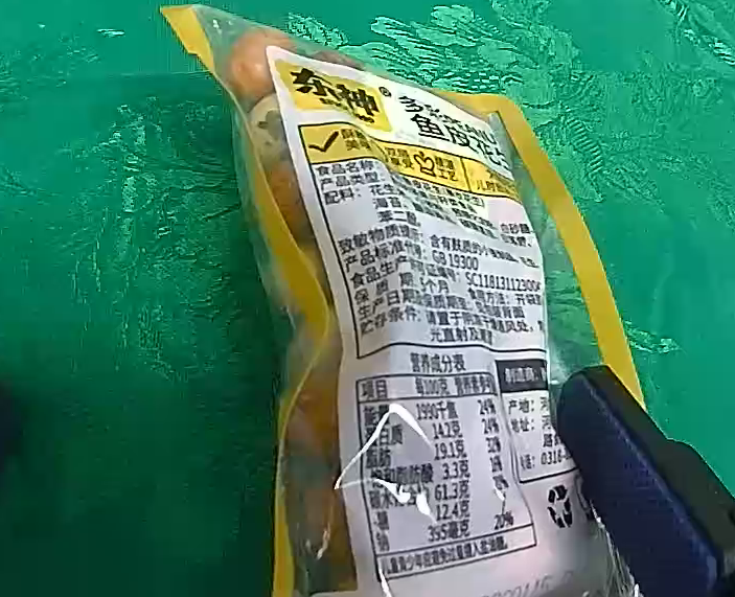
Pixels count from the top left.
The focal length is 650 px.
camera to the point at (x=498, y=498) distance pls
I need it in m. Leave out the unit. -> 0.083
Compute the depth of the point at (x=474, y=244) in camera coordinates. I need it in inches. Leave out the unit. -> 4.1
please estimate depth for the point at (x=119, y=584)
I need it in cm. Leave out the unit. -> 9.6
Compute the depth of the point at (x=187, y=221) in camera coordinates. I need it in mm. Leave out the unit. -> 131
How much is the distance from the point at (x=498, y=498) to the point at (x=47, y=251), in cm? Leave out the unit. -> 9.8
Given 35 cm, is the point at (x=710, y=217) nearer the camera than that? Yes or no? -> yes
